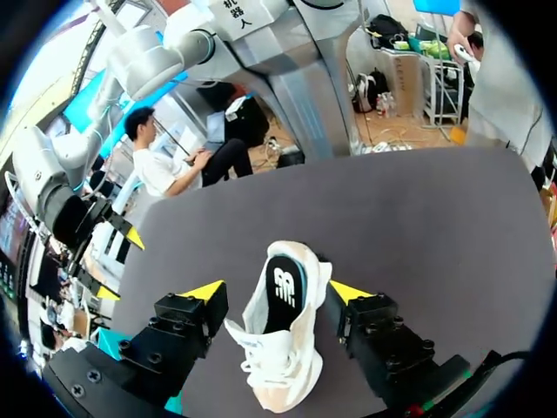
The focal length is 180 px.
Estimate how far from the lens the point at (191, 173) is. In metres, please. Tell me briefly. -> The estimated depth of the point at (191, 173) from the camera is 1.100 m.
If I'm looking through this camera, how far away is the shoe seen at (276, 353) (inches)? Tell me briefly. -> The shoe seen at (276, 353) has a depth from the camera of 6.1 in.
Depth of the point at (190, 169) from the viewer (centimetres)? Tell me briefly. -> The distance from the camera to the point at (190, 169) is 117.0 cm.
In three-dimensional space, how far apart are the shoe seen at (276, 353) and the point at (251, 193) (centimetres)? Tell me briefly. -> The distance separating the shoe seen at (276, 353) and the point at (251, 193) is roughly 41.6 cm.
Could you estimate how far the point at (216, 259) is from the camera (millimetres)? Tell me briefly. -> The distance between the lens and the point at (216, 259) is 434 mm.
